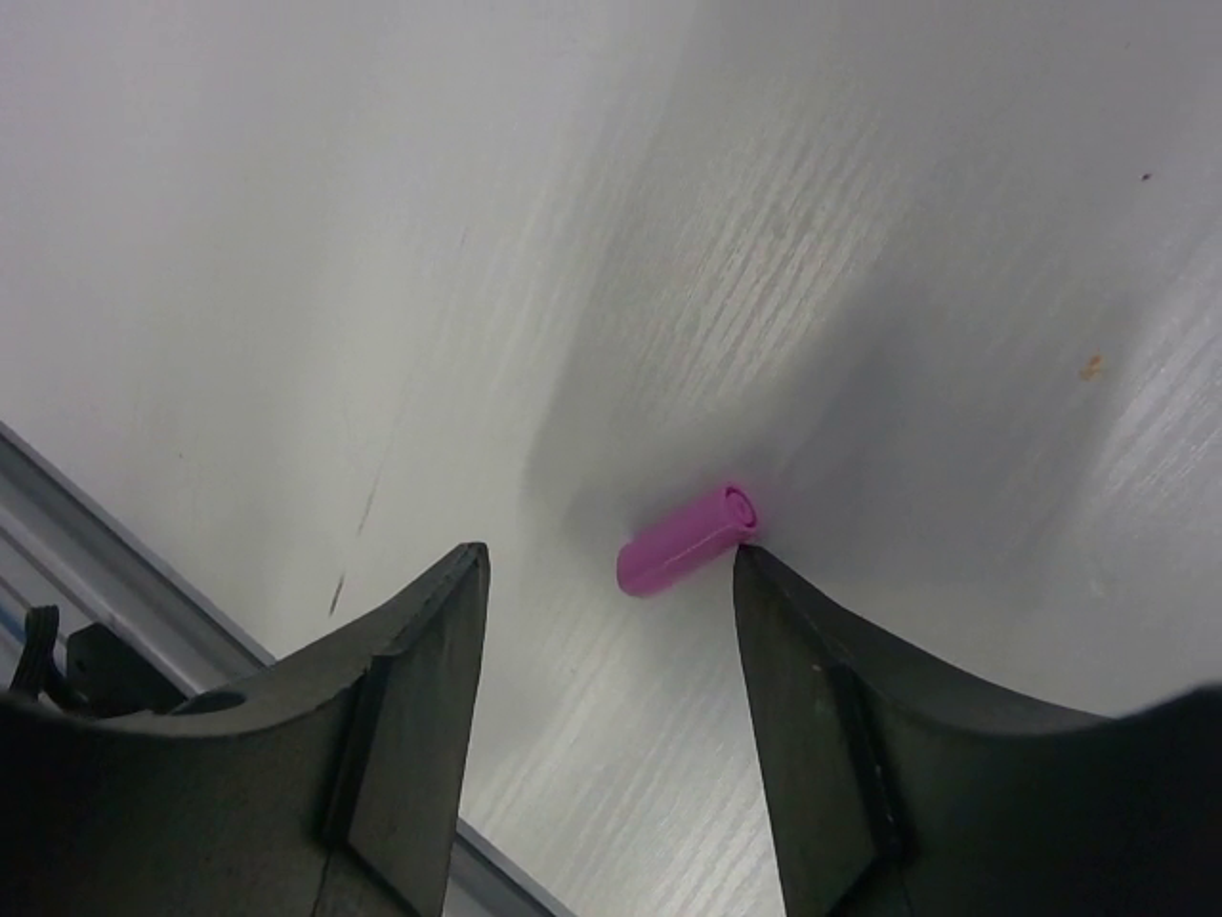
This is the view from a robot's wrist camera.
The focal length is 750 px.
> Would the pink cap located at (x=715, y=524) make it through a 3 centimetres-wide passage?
Yes.
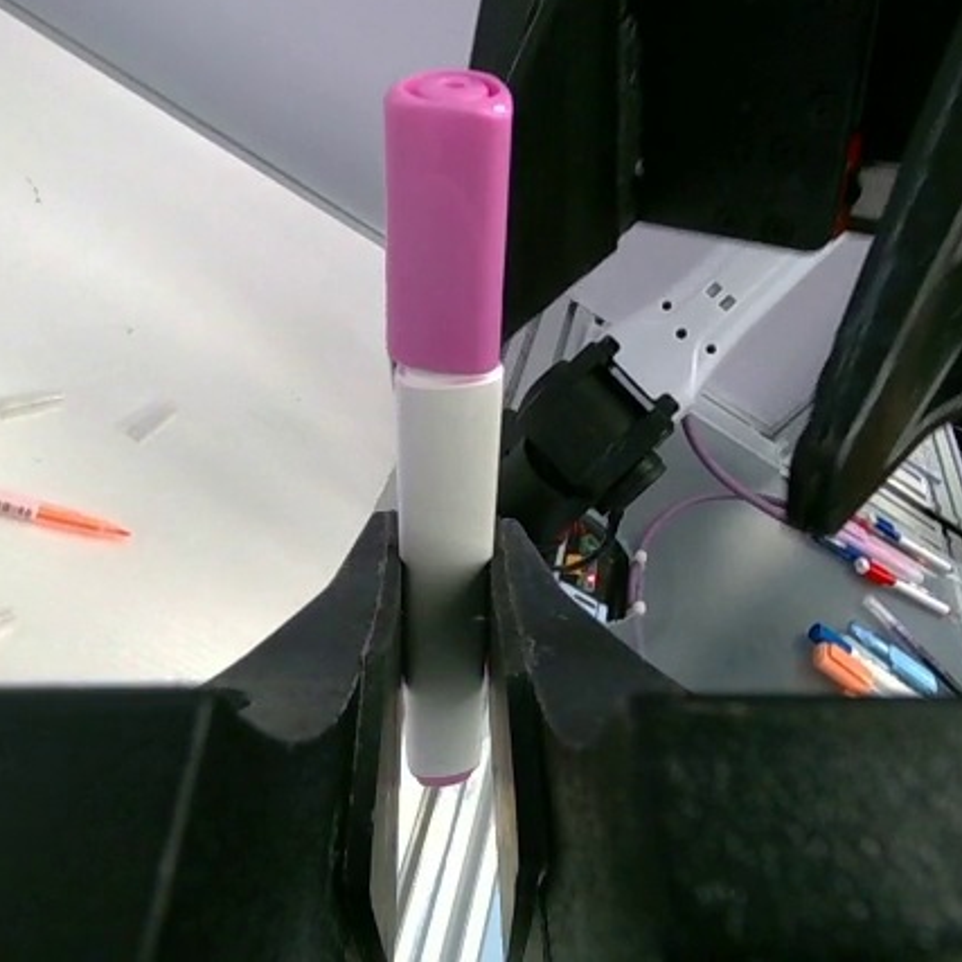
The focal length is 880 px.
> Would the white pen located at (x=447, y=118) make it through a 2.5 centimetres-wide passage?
Yes.
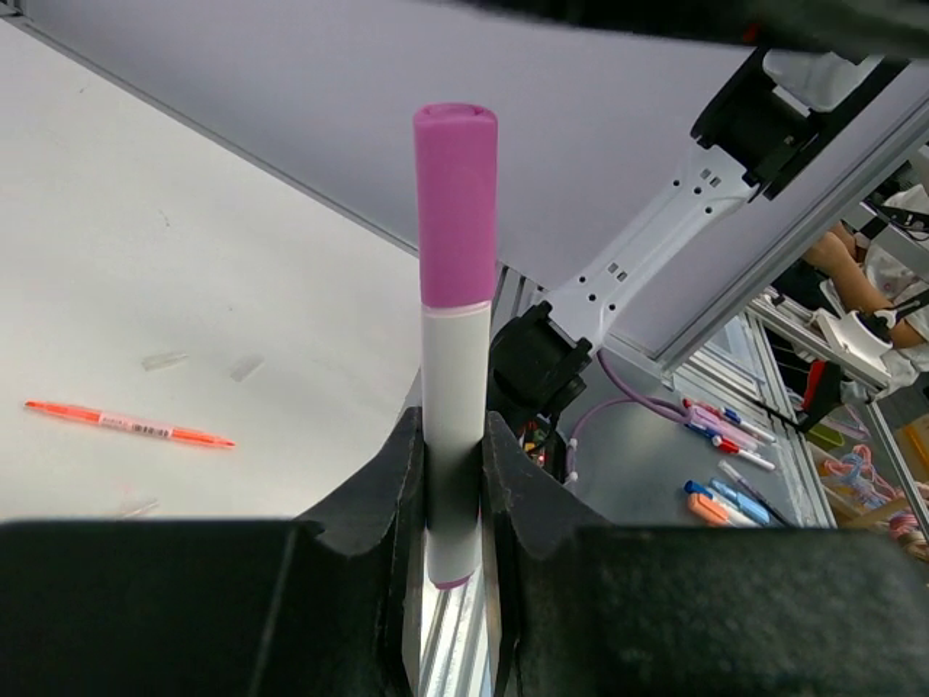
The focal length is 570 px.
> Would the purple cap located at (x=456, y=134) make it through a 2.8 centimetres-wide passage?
Yes.
